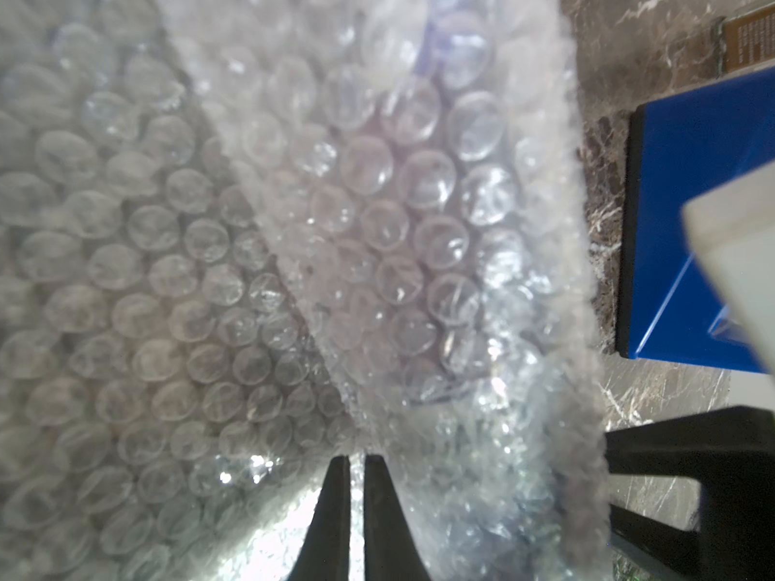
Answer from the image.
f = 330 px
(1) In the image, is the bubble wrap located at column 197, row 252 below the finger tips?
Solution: no
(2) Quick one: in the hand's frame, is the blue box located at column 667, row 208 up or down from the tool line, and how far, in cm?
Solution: 4.3 cm up
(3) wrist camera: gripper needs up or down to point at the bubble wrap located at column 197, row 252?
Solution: up
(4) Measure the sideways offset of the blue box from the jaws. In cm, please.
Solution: 18.2 cm to the right
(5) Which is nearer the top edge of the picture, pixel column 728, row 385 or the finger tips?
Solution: pixel column 728, row 385
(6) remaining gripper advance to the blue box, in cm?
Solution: 12.6 cm
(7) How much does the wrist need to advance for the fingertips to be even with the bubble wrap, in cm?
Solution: 1.1 cm
